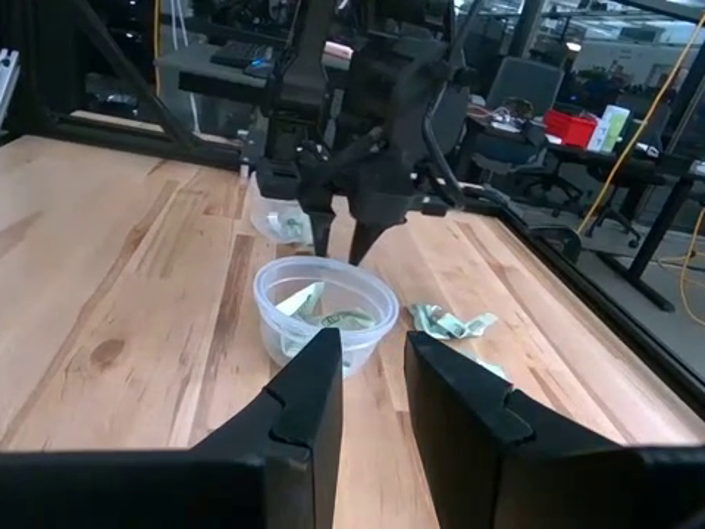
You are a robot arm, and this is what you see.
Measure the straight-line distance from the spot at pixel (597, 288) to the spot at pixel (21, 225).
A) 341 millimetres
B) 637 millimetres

B

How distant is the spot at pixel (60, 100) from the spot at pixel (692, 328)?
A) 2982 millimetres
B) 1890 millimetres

A

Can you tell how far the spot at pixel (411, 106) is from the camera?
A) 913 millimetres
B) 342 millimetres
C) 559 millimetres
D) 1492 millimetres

B

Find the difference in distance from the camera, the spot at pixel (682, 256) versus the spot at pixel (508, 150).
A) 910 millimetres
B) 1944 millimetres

A

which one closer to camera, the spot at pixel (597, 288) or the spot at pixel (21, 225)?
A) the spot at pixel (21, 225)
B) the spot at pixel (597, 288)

A

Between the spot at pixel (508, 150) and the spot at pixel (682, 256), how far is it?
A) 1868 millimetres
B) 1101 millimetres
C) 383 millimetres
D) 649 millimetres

A

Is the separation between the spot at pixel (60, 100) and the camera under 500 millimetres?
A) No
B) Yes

A

